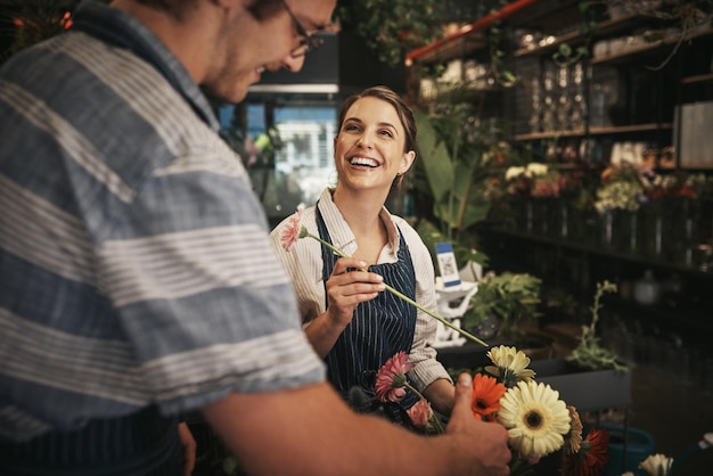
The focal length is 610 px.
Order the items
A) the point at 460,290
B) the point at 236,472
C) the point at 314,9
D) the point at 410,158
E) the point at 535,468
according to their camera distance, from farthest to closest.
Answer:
the point at 460,290
the point at 410,158
the point at 236,472
the point at 535,468
the point at 314,9

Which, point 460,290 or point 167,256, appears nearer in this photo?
point 167,256

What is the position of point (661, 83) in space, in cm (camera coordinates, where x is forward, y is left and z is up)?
(490, -243, 123)

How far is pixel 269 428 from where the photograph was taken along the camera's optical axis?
0.56 meters

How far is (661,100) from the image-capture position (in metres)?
4.90

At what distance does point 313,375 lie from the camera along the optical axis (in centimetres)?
58

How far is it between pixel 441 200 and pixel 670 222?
1916 millimetres

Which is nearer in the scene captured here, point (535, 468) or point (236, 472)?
point (535, 468)

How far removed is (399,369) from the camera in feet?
3.36

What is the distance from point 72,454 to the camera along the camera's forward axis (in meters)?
0.67

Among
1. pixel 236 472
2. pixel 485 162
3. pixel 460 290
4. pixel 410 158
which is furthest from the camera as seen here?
pixel 485 162

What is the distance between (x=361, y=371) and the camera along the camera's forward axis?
4.21ft

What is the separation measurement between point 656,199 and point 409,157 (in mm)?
2982

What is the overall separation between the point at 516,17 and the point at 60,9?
5.08 metres

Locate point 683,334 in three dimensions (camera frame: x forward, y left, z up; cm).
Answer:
(402, -214, -63)

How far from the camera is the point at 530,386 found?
872 mm

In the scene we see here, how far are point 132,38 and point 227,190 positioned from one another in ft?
0.68

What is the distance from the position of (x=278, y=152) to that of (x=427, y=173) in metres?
1.91

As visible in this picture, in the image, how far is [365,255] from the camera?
4.51 ft

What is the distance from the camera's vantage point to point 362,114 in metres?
1.31

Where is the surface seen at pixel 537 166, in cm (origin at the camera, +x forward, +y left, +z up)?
(423, -125, 49)

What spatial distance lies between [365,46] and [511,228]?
256 centimetres

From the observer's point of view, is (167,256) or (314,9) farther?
(314,9)
